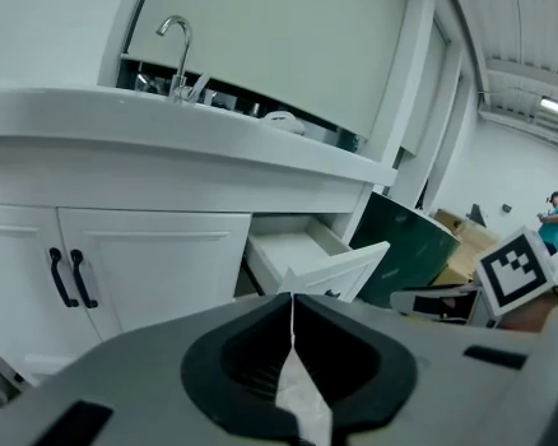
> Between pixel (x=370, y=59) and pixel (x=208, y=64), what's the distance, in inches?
42.9 inches
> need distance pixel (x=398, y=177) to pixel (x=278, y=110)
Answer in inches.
73.2 inches
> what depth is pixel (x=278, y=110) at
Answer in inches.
37.6 inches
